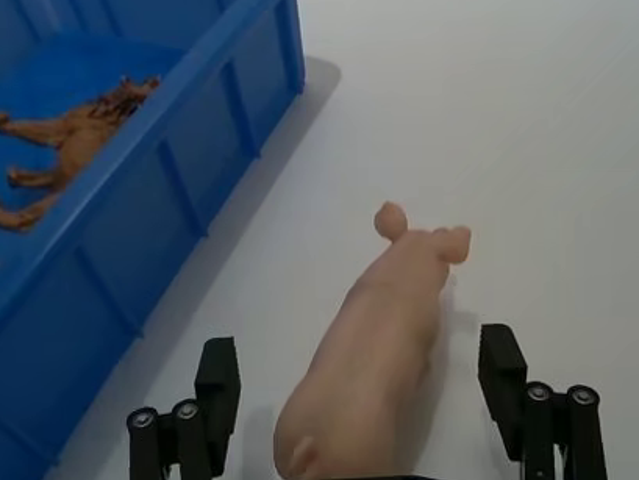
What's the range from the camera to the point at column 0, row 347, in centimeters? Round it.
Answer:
~16 cm
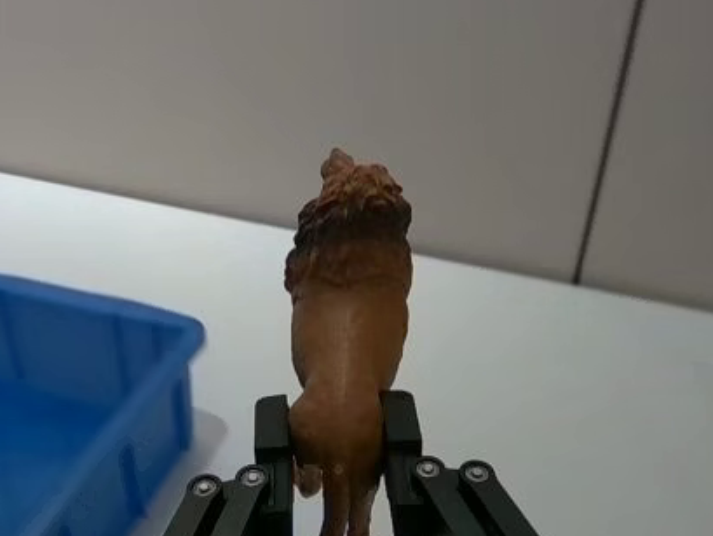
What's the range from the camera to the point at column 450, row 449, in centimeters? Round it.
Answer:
~38 cm
